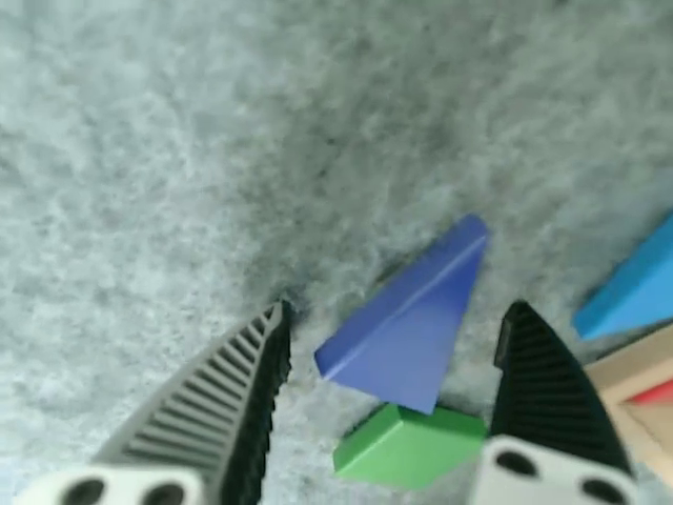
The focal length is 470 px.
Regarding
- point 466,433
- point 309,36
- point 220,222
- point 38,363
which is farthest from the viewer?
point 466,433

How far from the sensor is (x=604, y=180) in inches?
3.73

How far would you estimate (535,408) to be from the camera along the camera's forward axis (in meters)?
0.085

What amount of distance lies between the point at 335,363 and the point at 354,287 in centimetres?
1.9

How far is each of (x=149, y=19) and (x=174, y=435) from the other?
6.5cm

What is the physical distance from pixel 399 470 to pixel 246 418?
3.29 inches

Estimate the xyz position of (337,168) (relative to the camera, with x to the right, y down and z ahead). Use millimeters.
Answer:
(0, -16, 88)

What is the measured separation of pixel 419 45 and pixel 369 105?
1.2cm

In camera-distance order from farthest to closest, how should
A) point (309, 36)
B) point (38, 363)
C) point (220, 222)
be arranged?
point (38, 363) > point (220, 222) > point (309, 36)

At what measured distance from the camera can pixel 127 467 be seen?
72 millimetres

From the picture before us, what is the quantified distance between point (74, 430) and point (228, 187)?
3.87 inches

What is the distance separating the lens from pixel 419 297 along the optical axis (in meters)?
0.100

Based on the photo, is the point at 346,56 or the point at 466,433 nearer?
the point at 346,56

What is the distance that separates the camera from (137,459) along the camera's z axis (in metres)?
0.076

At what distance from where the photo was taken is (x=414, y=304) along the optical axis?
0.332 ft

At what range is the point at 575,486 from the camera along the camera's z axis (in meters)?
0.068

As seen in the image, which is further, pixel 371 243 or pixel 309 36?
pixel 371 243

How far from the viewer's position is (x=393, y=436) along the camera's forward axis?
13.6 cm

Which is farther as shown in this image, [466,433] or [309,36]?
[466,433]

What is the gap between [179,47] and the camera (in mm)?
72

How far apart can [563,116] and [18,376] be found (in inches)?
5.43

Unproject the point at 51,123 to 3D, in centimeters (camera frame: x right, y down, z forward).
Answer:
(-4.7, -2.2, 7.9)

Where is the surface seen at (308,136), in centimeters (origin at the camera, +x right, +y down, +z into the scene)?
(-0.5, -2.1, 8.3)
